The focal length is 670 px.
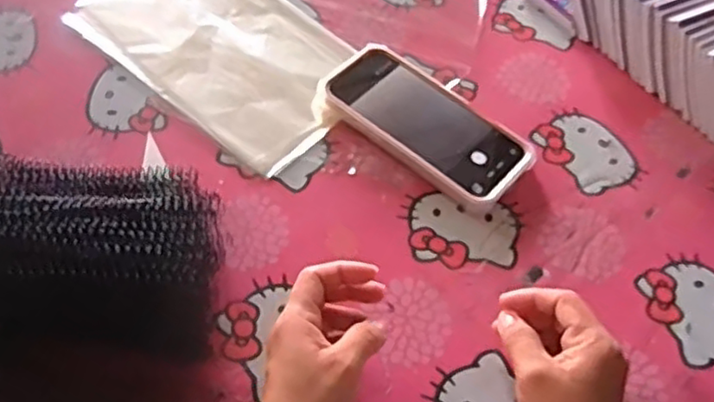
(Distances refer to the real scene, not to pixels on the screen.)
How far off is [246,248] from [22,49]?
11.03 inches

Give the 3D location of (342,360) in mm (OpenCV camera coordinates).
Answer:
(-9, 88, 371)

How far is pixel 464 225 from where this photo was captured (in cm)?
53.5

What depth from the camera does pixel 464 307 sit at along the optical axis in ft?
1.622

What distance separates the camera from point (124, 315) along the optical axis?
39.7cm

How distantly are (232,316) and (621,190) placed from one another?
0.335 metres

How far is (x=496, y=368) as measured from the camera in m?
0.471

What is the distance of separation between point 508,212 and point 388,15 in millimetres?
239

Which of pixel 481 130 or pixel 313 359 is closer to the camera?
pixel 313 359

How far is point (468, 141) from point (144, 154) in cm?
26.4

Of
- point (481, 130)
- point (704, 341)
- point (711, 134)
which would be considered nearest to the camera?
point (704, 341)

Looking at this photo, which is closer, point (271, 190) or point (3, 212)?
point (3, 212)

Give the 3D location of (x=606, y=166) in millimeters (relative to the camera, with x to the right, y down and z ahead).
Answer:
(202, -28, 600)

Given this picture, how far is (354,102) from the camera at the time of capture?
571mm

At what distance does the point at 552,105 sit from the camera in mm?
632

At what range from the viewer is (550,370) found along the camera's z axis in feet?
1.352

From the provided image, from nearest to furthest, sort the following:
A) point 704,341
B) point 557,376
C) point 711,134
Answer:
point 557,376
point 704,341
point 711,134

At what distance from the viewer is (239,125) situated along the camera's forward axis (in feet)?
1.790

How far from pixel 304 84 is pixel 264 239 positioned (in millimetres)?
163

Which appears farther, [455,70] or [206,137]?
[455,70]

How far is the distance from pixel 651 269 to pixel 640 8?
0.799ft

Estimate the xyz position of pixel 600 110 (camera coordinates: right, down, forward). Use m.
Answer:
(0.209, -0.080, 0.637)

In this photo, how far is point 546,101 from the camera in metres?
0.631
